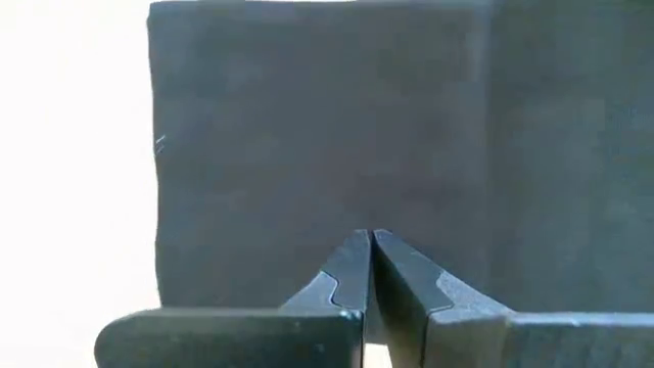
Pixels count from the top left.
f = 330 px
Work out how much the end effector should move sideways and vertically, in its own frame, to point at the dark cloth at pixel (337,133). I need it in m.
left by 0.008 / up by 0.035
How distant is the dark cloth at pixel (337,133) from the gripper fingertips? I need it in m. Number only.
0.037
